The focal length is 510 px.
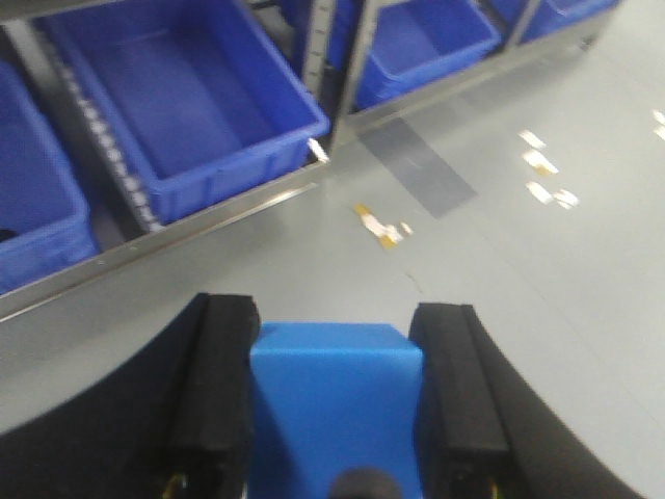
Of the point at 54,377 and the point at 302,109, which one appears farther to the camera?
the point at 302,109

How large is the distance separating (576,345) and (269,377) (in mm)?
1325

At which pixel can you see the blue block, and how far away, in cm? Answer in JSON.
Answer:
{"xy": [335, 417], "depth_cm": 10.3}

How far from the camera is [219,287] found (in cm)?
118.2

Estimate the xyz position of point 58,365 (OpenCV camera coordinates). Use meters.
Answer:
(-0.508, 0.267, 1.001)

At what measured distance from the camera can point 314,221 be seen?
1.29 metres

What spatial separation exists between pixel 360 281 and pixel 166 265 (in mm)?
445

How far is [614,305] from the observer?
1328 millimetres

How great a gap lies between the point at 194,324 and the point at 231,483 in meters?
0.03

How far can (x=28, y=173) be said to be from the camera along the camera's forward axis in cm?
117.6

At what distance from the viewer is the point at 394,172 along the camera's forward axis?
1469mm

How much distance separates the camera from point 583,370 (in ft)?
3.98

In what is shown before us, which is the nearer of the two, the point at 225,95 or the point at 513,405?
the point at 513,405

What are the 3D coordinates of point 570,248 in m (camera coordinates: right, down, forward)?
(0.675, 0.059, 1.408)

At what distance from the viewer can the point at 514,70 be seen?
197.7 centimetres

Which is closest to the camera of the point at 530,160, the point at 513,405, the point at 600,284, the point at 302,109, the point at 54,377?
the point at 513,405

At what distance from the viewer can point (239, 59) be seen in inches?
50.29

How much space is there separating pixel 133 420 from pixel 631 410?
1.40 meters
